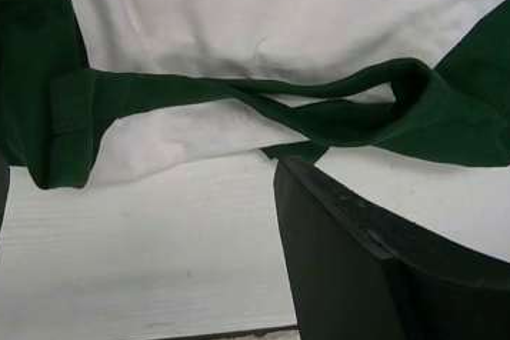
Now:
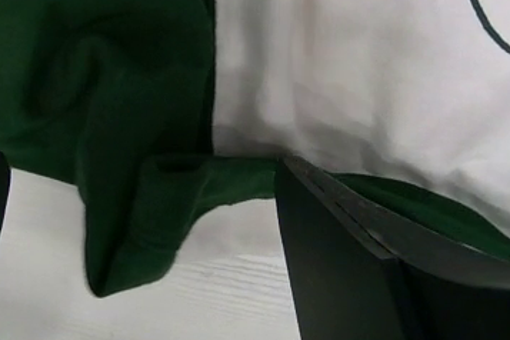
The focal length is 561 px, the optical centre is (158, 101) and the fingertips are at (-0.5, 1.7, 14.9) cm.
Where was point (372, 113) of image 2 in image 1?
[191, 33]
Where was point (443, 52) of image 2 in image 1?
out of view
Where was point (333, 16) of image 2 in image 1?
out of view
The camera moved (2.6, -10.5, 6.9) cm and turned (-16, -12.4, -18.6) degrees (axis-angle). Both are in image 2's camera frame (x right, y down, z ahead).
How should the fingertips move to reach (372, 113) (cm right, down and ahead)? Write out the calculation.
Same point in image 1: (191, 33)
Lens distortion: small
Corrected for the turn = (191, 33) rotated by (16, 12.4, 18.6) degrees = (373, -103)
Shift in y = -103 - 113 = -216 px
Pixels from centre = -103 - 101 = -204 px
Depth = (focal length * move down - pixels from centre * move ahead) / shift = (561 * (-10.5) - (-204) * 6.9) / (-216) = (-5890.5 - (-1407.6)) / (-216) = -4482.9 / (-216) = 20.8 cm
Right of the camera = (x - centre x) * depth / focal length = (372 - 158) * 20.8 / 561 = 7.9 cm
Down from the camera = (y - centre y) * depth / focal length = (113 - 101) * 20.8 / 561 = 0.4 cm
Offset = (right, down, depth) - fingertips = (7.9, 0.4, 20.8) - (-0.5, 1.7, 14.9) = (8.4, -1.3, 5.9) cm
If I closed now, would that point be between the fingertips? no
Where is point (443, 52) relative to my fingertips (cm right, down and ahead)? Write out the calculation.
Same point in image 1: out of view, so can't triangulate
Depth by eye ~ 19.2 cm
Right of the camera = (x - centre x) * depth / focal length = (443 - 158) * 19.2 / 561 = 9.8 cm
Down from the camera = (y - centre y) * depth / focal length = (52 - 101) * 19.2 / 561 = -1.7 cm
Offset = (right, down, depth) - fingertips = (9.8, -1.7, 19.2) - (-0.5, 1.7, 14.9) = (10.3, -3.4, 4.3) cm
If I closed now, would that point be between the fingertips? no
